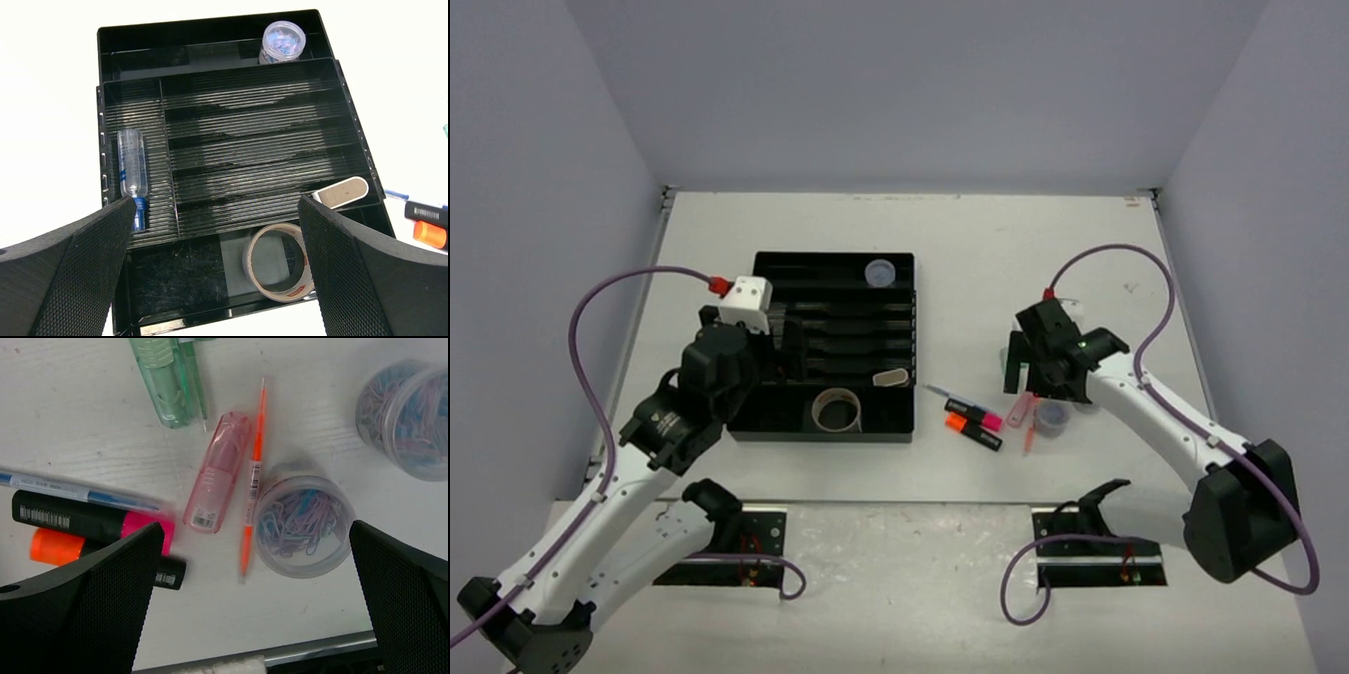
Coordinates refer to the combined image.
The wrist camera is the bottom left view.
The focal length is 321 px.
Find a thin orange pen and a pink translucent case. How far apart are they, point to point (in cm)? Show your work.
Thin orange pen: at (256, 448), depth ≈ 20.4 cm
Pink translucent case: at (217, 471), depth ≈ 20.4 cm
Difference in the image plane ≈ 2.9 cm
Depth difference = 20.4 - 20.4 = 0.0 cm
Total distance = sqrt(difference in the image plane^2 + depth difference^2) = sqrt(2.9^2 + 0.0^2) = 2.9 cm
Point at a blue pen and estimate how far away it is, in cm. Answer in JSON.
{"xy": [67, 488], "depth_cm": 20.8}
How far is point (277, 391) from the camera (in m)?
0.197
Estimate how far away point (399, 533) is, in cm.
24.2
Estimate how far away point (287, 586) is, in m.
0.256
